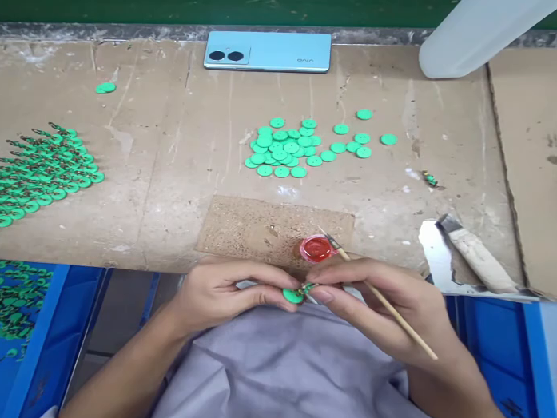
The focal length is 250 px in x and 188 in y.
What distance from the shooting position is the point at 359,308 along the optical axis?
0.19m

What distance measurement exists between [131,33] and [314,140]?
0.32 metres

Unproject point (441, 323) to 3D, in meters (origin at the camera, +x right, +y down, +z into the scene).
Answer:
(0.104, 0.098, 0.192)

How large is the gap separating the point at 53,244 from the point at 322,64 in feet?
1.43

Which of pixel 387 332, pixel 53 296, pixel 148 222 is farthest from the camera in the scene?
pixel 53 296

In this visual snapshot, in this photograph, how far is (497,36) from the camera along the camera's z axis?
10.70 inches

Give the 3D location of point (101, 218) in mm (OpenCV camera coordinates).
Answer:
(-208, 15, 270)

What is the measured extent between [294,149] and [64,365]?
62.3cm

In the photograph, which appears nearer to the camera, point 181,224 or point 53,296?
point 181,224

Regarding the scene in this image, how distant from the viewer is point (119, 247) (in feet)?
0.88

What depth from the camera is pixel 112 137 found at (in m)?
0.28

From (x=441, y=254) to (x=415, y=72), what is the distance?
11.60 inches

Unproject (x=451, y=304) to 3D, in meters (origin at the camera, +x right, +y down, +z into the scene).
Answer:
(0.316, 0.235, 0.552)

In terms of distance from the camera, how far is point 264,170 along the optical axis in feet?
0.97

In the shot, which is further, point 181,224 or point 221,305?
point 181,224

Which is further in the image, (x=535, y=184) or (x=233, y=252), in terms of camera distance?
(x=535, y=184)

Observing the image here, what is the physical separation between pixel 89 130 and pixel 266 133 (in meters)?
0.23

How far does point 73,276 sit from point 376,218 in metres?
0.47

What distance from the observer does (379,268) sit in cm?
18.8

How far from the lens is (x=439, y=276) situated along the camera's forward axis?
0.30 metres

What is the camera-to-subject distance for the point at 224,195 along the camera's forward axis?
28.8 centimetres

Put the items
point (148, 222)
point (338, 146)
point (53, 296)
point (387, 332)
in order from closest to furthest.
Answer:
point (387, 332) → point (148, 222) → point (338, 146) → point (53, 296)

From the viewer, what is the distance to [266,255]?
0.28m
